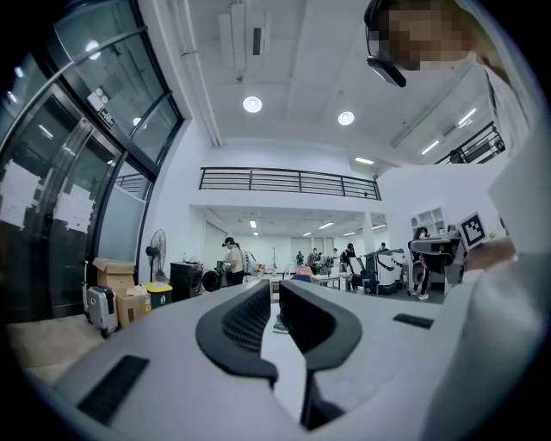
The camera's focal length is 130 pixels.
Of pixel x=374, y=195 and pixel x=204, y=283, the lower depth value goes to pixel x=204, y=283.
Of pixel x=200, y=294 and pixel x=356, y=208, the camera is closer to pixel x=200, y=294.
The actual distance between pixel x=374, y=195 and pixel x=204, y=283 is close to 5.99m.
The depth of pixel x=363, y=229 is 3.72m.
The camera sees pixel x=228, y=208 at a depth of 3.55m.
